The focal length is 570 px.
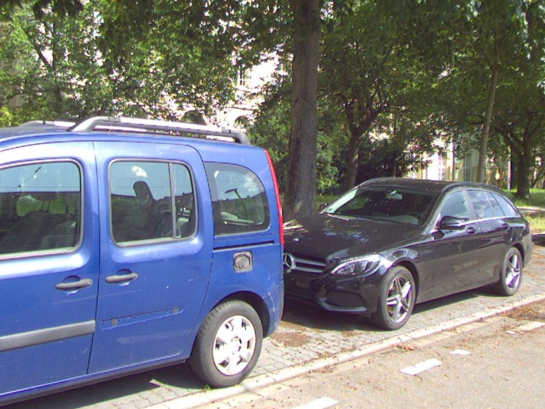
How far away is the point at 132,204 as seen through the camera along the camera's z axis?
4810mm

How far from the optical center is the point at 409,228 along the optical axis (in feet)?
22.1

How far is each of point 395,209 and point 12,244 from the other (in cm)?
553

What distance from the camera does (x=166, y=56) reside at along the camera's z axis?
14366mm

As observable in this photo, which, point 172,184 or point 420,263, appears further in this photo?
point 420,263

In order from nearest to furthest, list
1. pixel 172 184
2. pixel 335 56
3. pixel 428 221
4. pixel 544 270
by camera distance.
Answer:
pixel 172 184
pixel 428 221
pixel 544 270
pixel 335 56

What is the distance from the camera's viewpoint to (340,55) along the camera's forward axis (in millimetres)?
16752

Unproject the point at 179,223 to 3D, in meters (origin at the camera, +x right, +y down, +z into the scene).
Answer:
(-0.70, 0.14, 4.28)

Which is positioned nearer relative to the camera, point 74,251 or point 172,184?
point 172,184

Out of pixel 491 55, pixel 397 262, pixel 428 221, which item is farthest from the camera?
pixel 491 55

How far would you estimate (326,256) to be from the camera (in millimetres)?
6020

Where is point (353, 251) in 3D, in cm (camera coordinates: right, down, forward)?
(79, 45, 602)

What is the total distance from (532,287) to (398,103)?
14242mm

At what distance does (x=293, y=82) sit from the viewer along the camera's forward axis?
11.4 meters

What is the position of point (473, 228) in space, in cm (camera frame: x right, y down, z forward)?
(236, 26, 733)

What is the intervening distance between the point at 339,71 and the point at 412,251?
1490cm

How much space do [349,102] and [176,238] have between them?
59.2ft

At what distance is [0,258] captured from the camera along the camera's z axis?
4249mm

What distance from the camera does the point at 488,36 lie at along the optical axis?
1473cm

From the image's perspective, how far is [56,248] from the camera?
3.71 meters

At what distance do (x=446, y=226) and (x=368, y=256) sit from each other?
1118 mm

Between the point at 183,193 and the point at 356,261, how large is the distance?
2408mm

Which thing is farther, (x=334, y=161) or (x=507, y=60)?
(x=334, y=161)
